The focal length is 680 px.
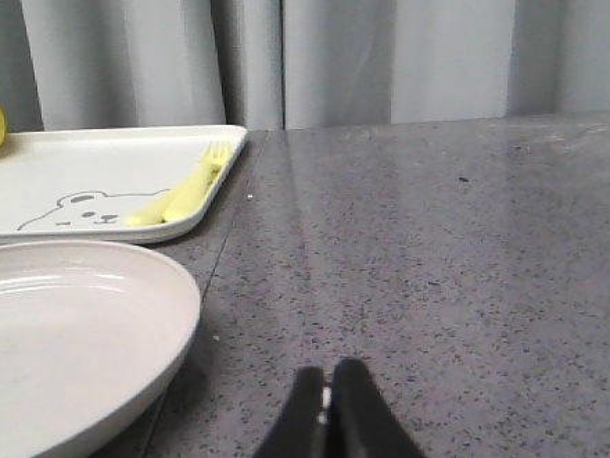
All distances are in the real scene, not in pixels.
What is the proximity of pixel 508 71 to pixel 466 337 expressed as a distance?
0.447 m

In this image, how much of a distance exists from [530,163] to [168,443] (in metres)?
0.400

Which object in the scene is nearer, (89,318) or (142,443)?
(142,443)

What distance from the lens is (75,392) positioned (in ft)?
0.982

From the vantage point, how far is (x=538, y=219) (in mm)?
444

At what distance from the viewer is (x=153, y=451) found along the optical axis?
0.261 metres

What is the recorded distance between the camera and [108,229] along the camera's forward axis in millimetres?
439

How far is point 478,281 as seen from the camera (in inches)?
14.52

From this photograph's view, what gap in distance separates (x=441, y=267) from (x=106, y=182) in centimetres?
30.8

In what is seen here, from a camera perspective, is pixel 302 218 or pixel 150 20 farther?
pixel 150 20

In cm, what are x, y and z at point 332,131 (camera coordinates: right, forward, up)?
(2.8, 70.3, 10.1)

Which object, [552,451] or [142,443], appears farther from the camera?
[142,443]

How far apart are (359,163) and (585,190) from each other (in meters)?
0.189

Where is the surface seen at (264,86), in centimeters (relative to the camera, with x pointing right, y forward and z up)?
(-4.2, 70.4, 14.6)

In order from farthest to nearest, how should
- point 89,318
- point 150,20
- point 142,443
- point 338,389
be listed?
point 150,20
point 89,318
point 142,443
point 338,389

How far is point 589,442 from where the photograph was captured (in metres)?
0.247

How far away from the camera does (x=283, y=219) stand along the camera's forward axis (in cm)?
47.5

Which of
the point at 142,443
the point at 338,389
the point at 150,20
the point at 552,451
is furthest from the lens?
the point at 150,20

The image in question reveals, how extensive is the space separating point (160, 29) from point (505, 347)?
1.688ft

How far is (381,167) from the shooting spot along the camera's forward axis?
57.5 centimetres

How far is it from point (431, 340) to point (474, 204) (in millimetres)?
183

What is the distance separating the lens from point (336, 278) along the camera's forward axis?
0.385 m

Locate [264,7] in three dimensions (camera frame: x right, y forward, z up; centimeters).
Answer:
(-3.9, 66.5, 21.4)
